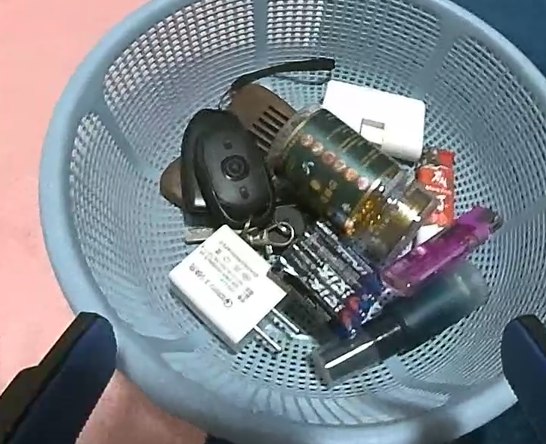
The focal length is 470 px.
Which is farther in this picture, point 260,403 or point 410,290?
point 410,290

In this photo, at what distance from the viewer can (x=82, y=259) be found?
0.535 feet

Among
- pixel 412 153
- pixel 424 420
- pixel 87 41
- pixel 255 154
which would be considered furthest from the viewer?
pixel 87 41

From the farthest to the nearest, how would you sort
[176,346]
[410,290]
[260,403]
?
[410,290]
[176,346]
[260,403]

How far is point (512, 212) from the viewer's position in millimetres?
238

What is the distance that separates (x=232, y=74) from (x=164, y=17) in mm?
66

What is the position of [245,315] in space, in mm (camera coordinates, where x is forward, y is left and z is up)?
(201, 12, -41)

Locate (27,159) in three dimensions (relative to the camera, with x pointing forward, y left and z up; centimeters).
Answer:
(26.0, 15.4, 3.6)

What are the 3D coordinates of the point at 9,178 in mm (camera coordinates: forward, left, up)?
(254, 163, 23)

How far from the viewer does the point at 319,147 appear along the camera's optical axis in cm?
22.2

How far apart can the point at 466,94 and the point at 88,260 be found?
0.753 feet

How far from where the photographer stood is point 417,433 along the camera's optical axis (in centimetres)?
13.7

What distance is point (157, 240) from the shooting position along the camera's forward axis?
239 millimetres

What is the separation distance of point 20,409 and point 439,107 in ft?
0.911

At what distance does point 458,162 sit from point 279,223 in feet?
0.405

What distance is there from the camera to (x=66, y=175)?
0.586ft

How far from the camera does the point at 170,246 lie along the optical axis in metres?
0.240

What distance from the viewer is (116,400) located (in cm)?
20.8

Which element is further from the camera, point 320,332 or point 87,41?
point 87,41

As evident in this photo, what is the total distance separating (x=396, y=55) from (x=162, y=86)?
146 millimetres

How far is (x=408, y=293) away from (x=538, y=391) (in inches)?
5.04

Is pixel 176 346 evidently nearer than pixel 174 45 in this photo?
Yes

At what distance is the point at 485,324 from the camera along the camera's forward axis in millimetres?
208
